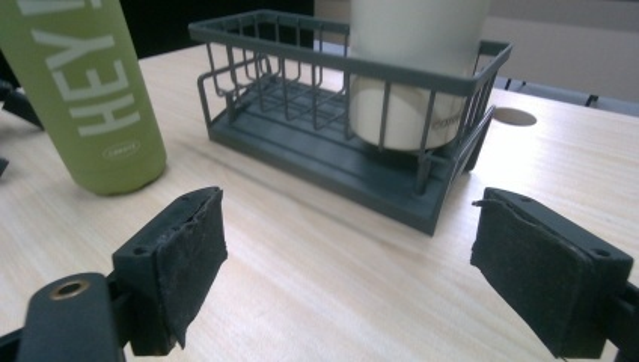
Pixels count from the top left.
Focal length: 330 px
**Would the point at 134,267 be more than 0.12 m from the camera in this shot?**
no

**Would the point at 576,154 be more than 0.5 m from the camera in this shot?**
no

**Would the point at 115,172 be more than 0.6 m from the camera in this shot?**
no

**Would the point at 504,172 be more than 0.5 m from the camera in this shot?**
no

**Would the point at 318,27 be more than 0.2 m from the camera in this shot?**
yes

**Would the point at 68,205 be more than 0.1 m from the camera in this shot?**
yes

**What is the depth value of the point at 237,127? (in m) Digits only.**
0.31

